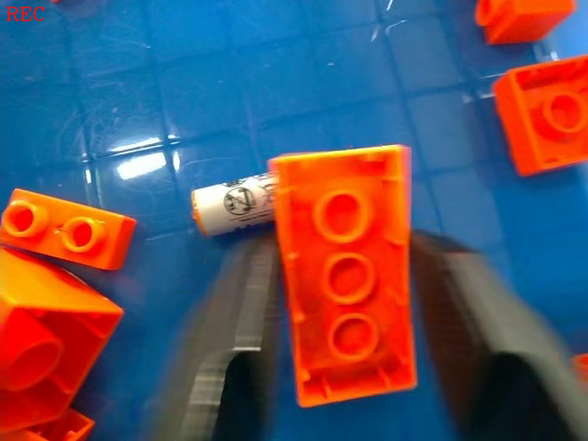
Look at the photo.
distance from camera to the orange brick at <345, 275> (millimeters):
94
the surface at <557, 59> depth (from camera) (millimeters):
144
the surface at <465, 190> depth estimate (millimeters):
137
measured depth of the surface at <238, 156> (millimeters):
138
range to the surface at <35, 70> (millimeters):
141
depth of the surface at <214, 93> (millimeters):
142
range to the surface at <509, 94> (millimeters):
130
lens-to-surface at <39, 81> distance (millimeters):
140
